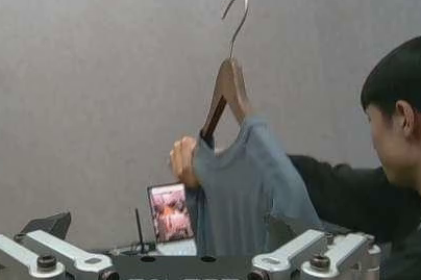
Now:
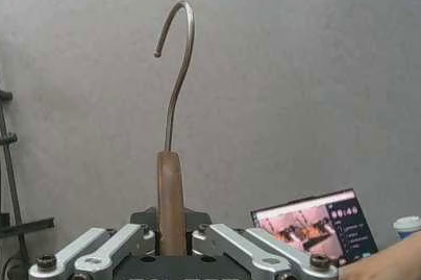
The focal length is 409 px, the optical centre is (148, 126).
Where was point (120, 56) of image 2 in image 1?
[48, 40]
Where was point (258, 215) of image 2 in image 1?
[153, 191]
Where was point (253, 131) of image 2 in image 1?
[156, 122]
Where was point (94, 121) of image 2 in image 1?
[16, 95]
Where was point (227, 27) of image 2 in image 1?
[146, 31]
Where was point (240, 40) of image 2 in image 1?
[155, 43]
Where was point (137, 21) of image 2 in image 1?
[67, 11]
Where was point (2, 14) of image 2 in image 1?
out of view
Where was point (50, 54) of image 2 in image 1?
out of view
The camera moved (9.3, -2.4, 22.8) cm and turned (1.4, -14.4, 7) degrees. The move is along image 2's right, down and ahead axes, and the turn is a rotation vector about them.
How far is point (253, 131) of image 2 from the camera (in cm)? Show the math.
Same point in image 1: (156, 122)
Lens distortion: small
Corrected for the turn = (156, 122) rotated by (-1.4, 14.4, -7) degrees = (261, 125)
Disparity in x = 261 - 253 = 8 px, too small to triangulate
Depth: about 155.3 cm
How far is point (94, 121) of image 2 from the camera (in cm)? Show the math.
Same point in image 1: (16, 95)
Lens distortion: small
Corrected for the turn = (16, 95) rotated by (-1.4, 14.4, -7) degrees = (121, 116)
Disparity in x = 121 - 94 = 27 px
Pixels from centre = 121 - 148 = -27 px
Depth = (focal length * move right - pixels from centre * move ahead) / disparity = (409 * 9.3 - (-27) * 22.8) / 27 = (3803.7 - (-615.6)) / 27 = 4419.3 / 27 = 163.7 cm
